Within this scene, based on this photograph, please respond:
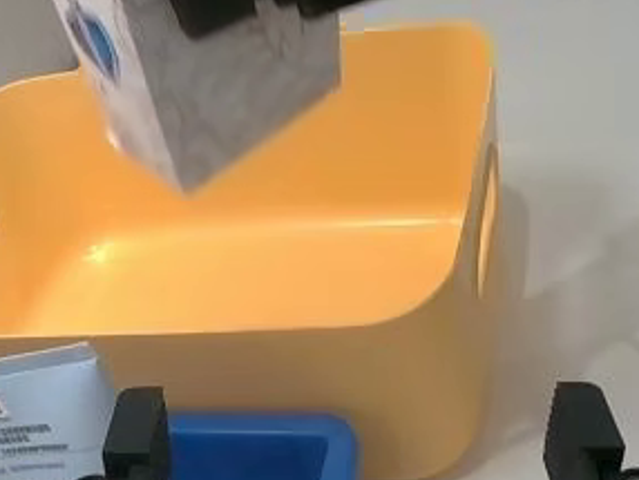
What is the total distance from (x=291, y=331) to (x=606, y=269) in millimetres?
218

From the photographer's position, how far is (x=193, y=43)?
0.214 meters

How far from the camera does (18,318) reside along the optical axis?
1.684 feet

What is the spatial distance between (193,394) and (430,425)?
0.314ft

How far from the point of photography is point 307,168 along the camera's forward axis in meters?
0.510

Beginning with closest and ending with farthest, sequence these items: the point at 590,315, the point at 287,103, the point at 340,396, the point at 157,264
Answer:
the point at 287,103 < the point at 340,396 < the point at 590,315 < the point at 157,264

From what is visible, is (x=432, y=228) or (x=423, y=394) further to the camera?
(x=432, y=228)

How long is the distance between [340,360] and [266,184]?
0.731 feet

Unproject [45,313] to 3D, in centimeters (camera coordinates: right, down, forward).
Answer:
(-16.5, 4.5, 52.9)

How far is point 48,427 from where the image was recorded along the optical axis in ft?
0.787

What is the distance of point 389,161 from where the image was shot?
496 millimetres

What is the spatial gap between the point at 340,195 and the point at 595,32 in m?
0.253

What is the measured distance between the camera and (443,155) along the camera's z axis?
484mm

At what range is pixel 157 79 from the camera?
0.701 feet

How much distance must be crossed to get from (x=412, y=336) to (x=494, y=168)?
0.133 meters

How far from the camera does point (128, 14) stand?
20.0cm

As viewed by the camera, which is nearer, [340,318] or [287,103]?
[287,103]

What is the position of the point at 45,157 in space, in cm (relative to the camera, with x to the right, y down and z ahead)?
(-15.9, -4.7, 51.8)

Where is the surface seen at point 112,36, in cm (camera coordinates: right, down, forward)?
(-4.9, -4.8, 21.3)

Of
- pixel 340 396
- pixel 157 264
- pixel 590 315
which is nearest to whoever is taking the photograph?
pixel 340 396

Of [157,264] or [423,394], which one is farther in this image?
[157,264]

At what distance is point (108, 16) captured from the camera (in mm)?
207

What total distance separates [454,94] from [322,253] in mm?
120
